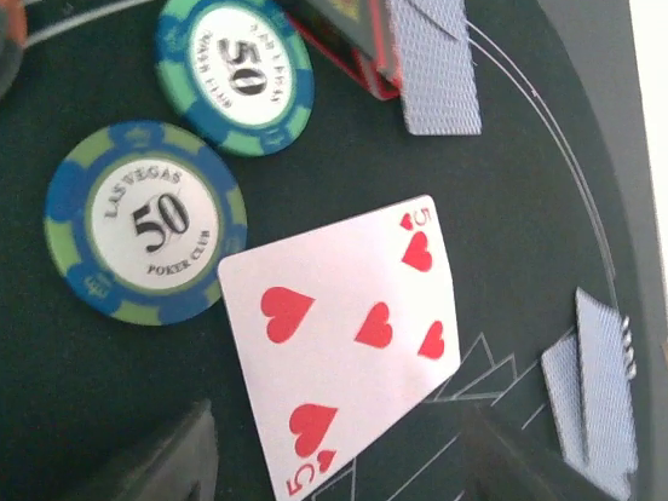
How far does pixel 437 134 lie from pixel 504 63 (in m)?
0.066

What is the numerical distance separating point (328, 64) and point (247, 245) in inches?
2.24

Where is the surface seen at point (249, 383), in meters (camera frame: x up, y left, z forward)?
(-0.030, 0.019, 0.104)

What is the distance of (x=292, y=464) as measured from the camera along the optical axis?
0.112 meters

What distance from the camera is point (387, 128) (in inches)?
5.74

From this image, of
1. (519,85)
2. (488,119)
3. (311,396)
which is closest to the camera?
(311,396)

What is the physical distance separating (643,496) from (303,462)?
30.6cm

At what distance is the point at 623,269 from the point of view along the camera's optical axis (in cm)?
30.1

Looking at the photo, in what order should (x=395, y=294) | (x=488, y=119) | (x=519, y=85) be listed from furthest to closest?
(x=519, y=85) > (x=488, y=119) > (x=395, y=294)

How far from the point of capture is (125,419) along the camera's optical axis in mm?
88

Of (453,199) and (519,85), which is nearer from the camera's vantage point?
(453,199)

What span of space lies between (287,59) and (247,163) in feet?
0.092

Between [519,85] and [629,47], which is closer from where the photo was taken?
[519,85]

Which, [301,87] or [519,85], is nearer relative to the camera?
[301,87]

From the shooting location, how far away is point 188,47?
0.098m

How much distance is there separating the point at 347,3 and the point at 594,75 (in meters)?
0.222

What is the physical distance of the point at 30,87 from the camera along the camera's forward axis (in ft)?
0.264

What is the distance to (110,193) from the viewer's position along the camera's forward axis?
8.5 cm

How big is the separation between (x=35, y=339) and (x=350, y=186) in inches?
3.33

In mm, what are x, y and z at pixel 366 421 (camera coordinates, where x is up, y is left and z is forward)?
(-47, -9, 130)

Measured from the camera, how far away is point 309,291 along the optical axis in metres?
0.117

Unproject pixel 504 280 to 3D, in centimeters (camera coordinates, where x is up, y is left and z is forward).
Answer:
(-1.2, -6.8, 19.2)

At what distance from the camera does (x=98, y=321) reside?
86 mm
